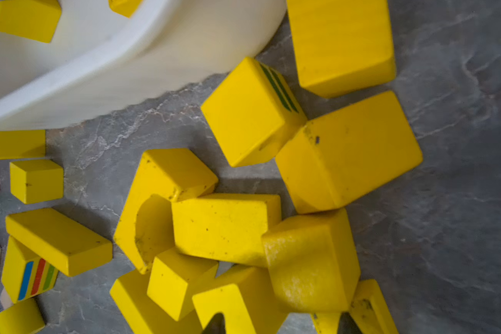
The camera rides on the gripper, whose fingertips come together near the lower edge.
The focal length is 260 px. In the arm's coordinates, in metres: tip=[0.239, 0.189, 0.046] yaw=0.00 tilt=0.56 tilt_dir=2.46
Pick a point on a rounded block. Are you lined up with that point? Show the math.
Rounded block: at (310, 263)
Where the gripper would land: (288, 318)
Gap right in the picture ≈ 0.009 m
Gap up in the picture ≈ 0.023 m
Picture right, in the arm's axes = (cos(yaw), sin(yaw)) = (cos(0.00), sin(0.00)) = (1.000, 0.000)
Picture up, in the arm's axes = (-sin(yaw), cos(yaw)) = (0.000, 1.000)
Move = gap right · picture right + gap up · picture up = 0.009 · (1.000, 0.000) + 0.023 · (0.000, 1.000) = (0.009, 0.023) m
New position = tip + move = (0.239, 0.189) + (0.009, 0.023) = (0.248, 0.212) m
Distance to move = √(0.009² + 0.023²) = 0.025 m
Lined up (within 0.02 m)? 0.025 ≥ 0.02, so no
